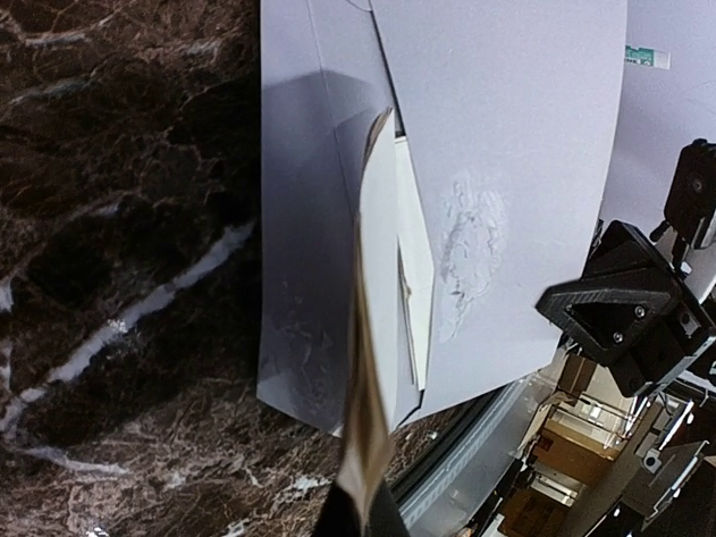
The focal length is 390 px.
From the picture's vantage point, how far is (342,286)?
0.388 feet

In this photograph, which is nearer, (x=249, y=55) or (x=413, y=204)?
(x=249, y=55)

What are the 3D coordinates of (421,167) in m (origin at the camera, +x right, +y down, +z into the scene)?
(0.021, -0.033, 0.123)

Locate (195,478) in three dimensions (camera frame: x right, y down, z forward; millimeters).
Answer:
(-55, 72, 112)

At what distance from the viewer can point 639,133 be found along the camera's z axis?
53.6cm

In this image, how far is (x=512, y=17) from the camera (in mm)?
98

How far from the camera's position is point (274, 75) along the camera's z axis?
0.089 meters

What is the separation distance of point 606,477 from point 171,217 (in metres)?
5.945

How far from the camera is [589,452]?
14.051 ft

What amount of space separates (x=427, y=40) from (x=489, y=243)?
84mm

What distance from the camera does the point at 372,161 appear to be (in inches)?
3.76

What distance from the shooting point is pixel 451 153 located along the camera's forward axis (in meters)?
0.122

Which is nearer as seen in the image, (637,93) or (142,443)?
(142,443)

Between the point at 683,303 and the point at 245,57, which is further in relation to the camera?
the point at 683,303

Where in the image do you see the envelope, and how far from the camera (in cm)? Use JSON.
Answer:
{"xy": [507, 145], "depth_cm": 12.5}

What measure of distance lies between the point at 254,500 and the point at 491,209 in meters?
0.151

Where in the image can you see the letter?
[377, 282]

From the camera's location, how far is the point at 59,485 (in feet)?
0.243

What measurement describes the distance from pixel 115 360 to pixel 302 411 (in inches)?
2.79
